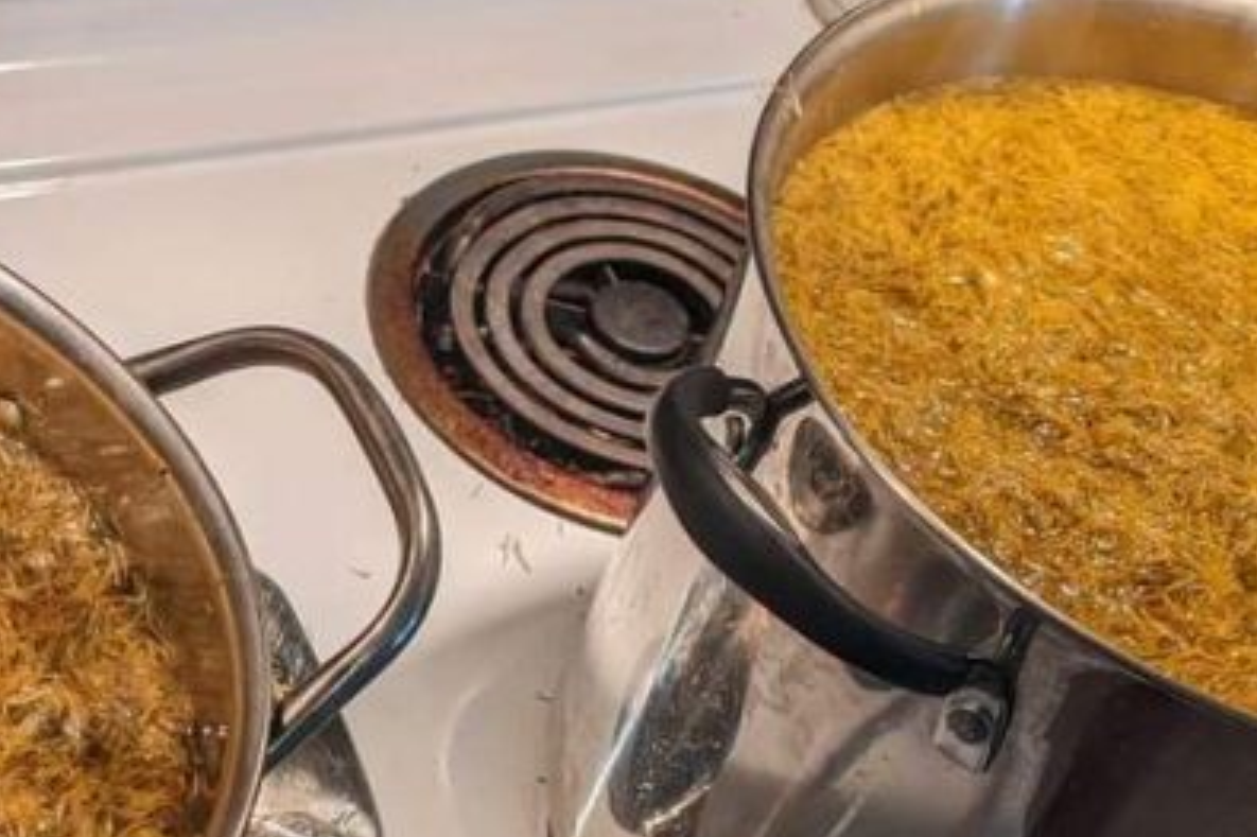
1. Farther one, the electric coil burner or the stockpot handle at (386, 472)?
the electric coil burner
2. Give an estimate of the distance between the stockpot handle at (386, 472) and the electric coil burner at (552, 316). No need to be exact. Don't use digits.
thirty-one centimetres
